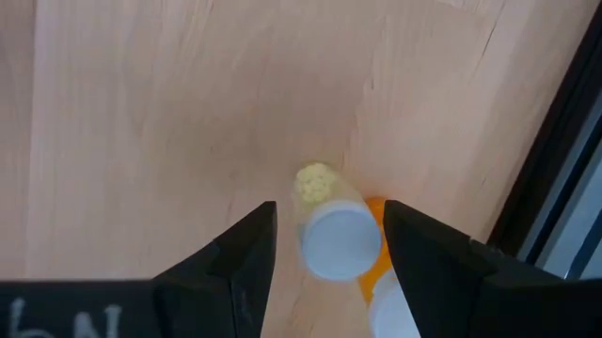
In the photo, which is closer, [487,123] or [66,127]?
[66,127]

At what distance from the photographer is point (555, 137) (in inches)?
6.07

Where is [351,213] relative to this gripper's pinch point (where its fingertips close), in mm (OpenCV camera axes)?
(6, -3, -9)

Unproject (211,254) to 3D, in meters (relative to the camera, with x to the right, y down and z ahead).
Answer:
(-0.020, 0.020, 0.068)

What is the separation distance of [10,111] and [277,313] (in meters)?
0.167

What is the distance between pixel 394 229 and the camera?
95mm

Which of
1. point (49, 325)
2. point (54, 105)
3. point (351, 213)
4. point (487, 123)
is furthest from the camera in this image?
point (487, 123)

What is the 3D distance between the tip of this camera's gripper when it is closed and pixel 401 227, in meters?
0.027

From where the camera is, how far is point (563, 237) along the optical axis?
16.2 cm

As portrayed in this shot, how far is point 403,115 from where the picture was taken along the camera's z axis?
0.153 metres

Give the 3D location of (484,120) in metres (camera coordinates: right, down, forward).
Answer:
(0.097, -0.025, 0.158)

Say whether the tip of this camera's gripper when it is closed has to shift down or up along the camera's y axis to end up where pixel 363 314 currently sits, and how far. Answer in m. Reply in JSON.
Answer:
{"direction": "down", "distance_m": 0.072}

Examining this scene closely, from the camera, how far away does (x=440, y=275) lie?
0.070 metres

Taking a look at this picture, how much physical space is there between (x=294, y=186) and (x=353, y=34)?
0.256 ft

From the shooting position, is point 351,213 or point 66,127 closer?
point 351,213

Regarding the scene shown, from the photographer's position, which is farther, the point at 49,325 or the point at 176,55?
the point at 176,55

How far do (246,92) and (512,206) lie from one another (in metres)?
0.157

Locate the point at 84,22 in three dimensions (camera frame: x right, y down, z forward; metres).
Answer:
(-0.092, -0.062, 0.128)

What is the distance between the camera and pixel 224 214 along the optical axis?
158 millimetres

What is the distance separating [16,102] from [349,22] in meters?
0.153

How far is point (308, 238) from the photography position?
0.100m

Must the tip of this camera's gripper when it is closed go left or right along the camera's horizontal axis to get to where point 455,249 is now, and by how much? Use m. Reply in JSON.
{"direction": "right", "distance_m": 0.025}

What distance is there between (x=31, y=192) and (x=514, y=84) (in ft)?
0.809

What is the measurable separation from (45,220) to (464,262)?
182mm

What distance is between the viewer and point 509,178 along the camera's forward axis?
0.555ft

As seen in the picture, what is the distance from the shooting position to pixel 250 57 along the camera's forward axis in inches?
5.46

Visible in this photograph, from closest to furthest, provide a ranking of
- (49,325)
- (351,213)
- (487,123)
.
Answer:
(49,325)
(351,213)
(487,123)
